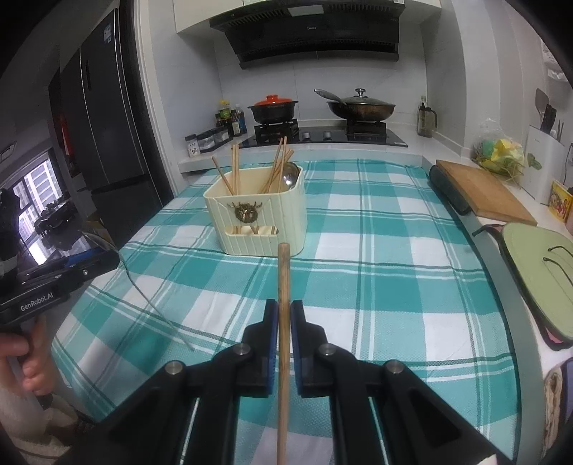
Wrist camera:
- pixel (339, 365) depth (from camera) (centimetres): 6.7
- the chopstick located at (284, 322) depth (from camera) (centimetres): 11.7
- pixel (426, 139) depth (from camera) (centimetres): 82.2
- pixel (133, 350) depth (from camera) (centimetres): 25.9
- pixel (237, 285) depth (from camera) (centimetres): 34.8
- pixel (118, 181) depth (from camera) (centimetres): 98.6
